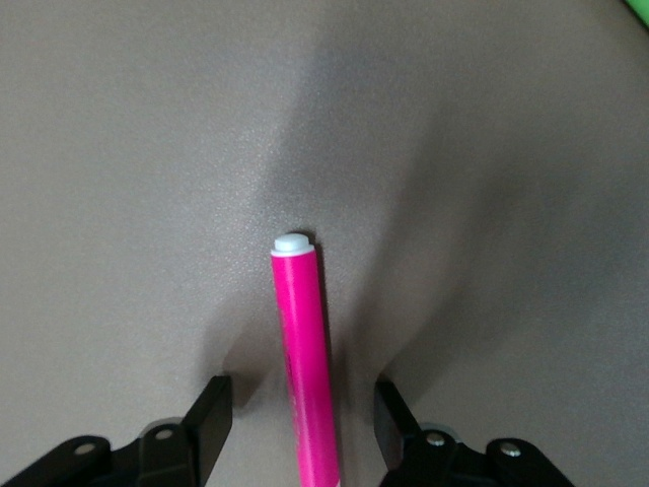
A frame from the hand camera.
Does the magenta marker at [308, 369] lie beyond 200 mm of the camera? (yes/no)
No.
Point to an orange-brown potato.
There isn't an orange-brown potato in this view.
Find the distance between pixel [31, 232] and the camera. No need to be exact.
149 mm.
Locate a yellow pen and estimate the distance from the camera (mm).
This photo doesn't show any yellow pen.
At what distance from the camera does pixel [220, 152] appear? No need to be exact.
137 mm.
